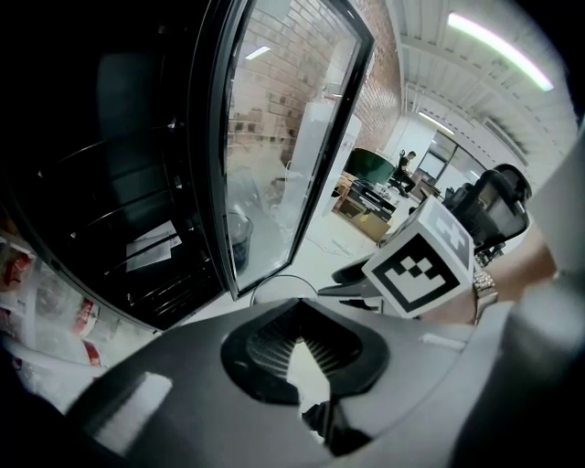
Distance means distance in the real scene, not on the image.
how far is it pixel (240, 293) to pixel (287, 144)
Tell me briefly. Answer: Straight line: 62.1 centimeters.
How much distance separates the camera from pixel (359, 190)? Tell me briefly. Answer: It's about 117.7 centimeters away.
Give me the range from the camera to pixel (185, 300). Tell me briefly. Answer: 46.6 centimeters, roughly.
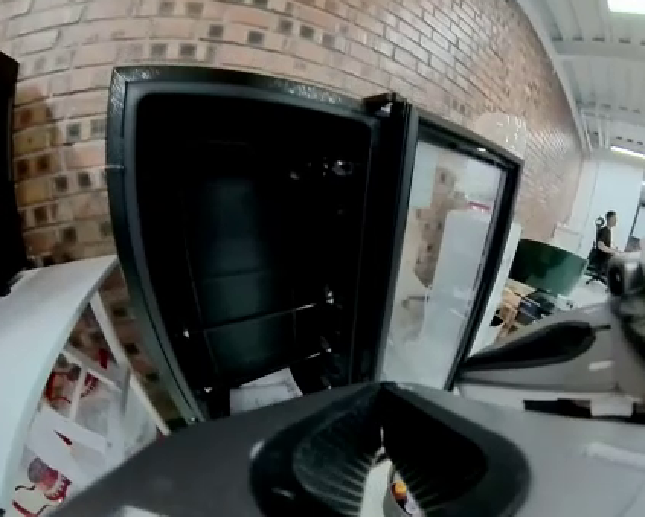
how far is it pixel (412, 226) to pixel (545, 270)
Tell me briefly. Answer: Straight line: 204.5 centimeters.
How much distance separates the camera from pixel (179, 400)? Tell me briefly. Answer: It's about 32.4 centimeters away.
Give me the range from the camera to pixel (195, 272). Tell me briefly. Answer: 57.7 centimeters, roughly.
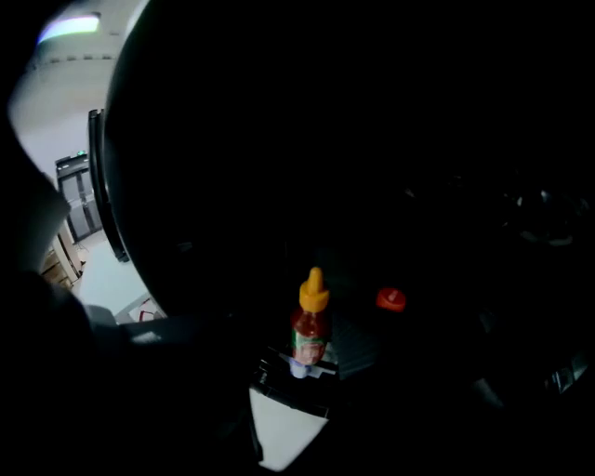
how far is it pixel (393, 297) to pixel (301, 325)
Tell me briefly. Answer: Straight line: 9.9 centimeters.
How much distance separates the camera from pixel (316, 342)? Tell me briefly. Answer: It's about 14.0 centimeters away.
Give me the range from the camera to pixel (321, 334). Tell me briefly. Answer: 13.7 centimeters, roughly.
